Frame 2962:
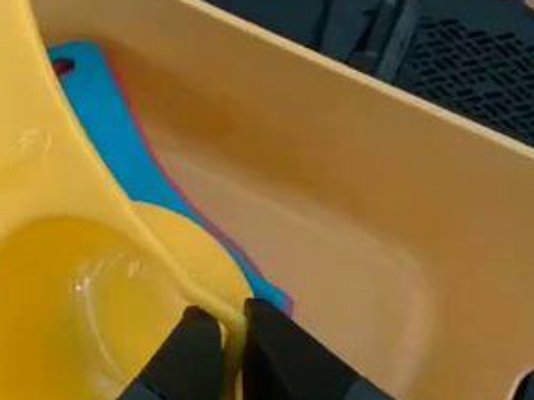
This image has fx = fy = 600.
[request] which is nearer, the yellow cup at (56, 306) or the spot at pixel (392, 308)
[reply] yellow cup at (56, 306)
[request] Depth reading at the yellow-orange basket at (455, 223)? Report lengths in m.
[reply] 0.204
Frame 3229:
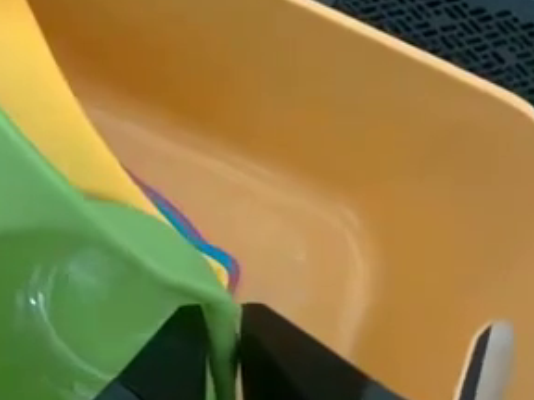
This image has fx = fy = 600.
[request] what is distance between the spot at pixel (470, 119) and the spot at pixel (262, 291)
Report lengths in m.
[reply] 0.084
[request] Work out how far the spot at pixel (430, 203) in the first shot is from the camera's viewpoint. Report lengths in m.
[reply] 0.203
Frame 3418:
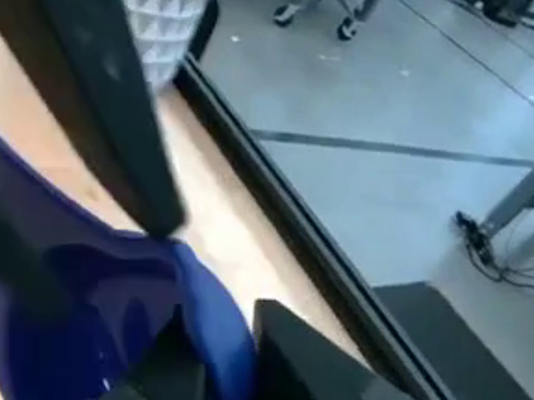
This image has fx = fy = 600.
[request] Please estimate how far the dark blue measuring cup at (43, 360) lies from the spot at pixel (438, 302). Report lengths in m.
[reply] 2.104
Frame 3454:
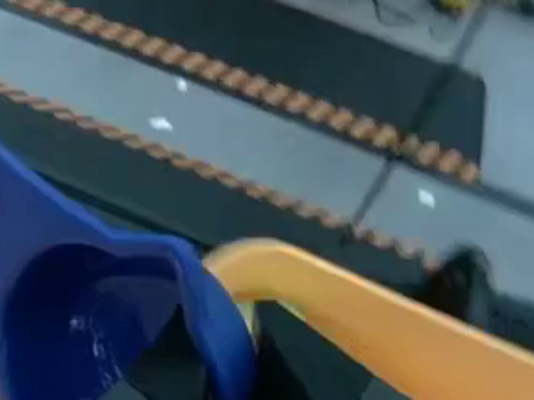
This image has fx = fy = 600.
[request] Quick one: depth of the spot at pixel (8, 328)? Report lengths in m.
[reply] 0.103
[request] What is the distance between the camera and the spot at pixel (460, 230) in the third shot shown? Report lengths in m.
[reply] 2.612
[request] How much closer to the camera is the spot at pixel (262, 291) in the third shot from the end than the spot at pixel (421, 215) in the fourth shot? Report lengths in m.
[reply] 1.381
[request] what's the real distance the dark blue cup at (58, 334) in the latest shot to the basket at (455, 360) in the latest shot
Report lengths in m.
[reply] 0.190
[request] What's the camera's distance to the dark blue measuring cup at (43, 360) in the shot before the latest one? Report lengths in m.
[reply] 0.111
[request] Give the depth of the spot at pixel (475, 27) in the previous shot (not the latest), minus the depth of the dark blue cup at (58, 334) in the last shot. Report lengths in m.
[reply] 5.287
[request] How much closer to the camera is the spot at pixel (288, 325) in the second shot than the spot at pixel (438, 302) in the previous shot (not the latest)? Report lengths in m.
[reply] 2.006
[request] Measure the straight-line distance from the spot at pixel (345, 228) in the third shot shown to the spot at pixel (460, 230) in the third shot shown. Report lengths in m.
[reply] 0.668
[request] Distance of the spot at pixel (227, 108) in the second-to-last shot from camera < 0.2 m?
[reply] No.
